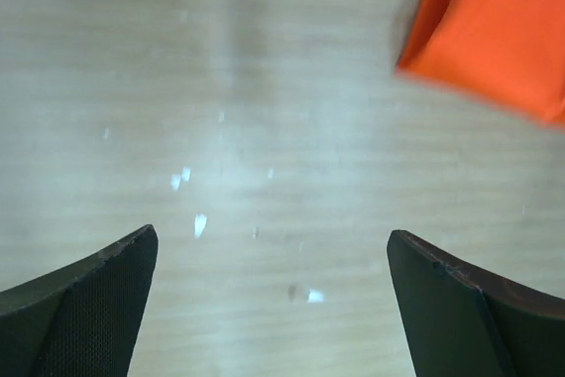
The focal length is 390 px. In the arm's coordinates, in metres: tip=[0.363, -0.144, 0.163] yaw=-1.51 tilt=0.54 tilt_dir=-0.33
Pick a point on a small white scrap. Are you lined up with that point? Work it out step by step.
Small white scrap: at (200, 219)
Spot straight below the gripper: (230, 135)
Offset right in the picture ~ -0.027 m
Offset up in the picture ~ -0.067 m
Picture right, in the arm's axes = (cos(yaw), sin(yaw)) = (cos(-1.51), sin(-1.51)) = (0.061, -0.998)
Picture up, in the arm's axes = (-sin(yaw), cos(yaw)) = (0.998, 0.061)
Move = offset right * picture right + offset up * picture up = -0.027 * (0.061, -0.998) + (-0.067) * (0.998, 0.061) = (-0.069, 0.023) m
Target = tip + move = (0.363, -0.144) + (-0.069, 0.023) = (0.294, -0.121) m
Length of the move = sqrt((-0.069)**2 + 0.023**2) = 0.073 m
Lined up (within 0.02 m)? 0.073 >= 0.02, so no
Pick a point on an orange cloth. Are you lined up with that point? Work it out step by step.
Orange cloth: at (507, 29)
Spot straight below the gripper: (230, 135)
Offset right in the picture ~ 0.198 m
Offset up in the picture ~ 0.076 m
Picture right, in the arm's axes = (cos(yaw), sin(yaw)) = (cos(-1.51), sin(-1.51)) = (0.061, -0.998)
Picture up, in the arm's axes = (-sin(yaw), cos(yaw)) = (0.998, 0.061)
Move = offset right * picture right + offset up * picture up = 0.198 * (0.061, -0.998) + 0.076 * (0.998, 0.061) = (0.088, -0.193) m
Target = tip + move = (0.363, -0.144) + (0.088, -0.193) = (0.451, -0.337) m
Length of the move = sqrt(0.088**2 + (-0.193)**2) = 0.212 m
Lined up (within 0.02 m)? 0.212 >= 0.02, so no
